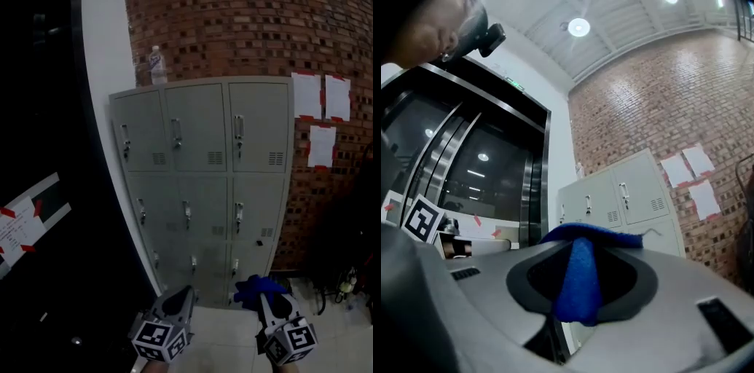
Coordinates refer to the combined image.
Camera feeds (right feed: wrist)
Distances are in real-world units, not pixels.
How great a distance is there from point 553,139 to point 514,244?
4.475 ft

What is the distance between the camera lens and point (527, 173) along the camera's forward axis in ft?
4.04

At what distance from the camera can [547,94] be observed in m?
1.96

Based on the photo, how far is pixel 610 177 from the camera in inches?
29.99

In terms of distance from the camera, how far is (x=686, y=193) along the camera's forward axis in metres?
0.62

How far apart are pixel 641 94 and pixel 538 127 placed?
62.64 inches

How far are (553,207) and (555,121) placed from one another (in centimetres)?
150.7

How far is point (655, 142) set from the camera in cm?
89.6

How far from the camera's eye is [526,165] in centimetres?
125.3

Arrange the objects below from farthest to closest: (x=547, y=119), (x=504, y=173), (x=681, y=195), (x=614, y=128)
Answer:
(x=547, y=119) → (x=614, y=128) → (x=504, y=173) → (x=681, y=195)

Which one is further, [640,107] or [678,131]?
[640,107]

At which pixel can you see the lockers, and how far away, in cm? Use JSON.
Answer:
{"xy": [619, 196], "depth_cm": 67.7}

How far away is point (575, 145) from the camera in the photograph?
1813 millimetres

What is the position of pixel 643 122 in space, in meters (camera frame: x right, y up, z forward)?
(0.911, 0.804, 1.036)

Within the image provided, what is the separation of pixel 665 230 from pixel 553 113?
2.23 meters

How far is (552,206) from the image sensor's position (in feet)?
3.48

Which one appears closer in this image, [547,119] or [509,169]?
[509,169]

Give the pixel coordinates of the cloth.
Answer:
(579, 284)

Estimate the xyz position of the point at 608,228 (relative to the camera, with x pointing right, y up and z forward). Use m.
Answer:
(0.265, -0.283, 0.676)
